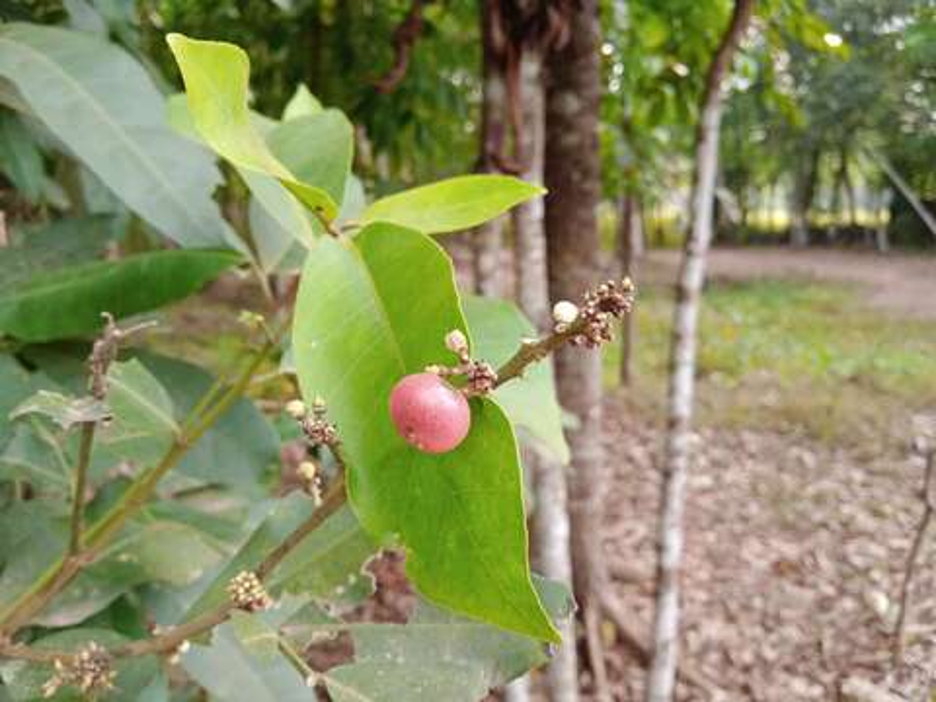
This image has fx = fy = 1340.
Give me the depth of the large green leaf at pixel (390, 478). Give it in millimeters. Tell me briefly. Somewhere near 332 mm.
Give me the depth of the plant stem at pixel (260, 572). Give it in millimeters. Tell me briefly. Somewhere near 365 mm.
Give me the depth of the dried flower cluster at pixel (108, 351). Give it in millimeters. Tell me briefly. Somewhere near 325 mm.
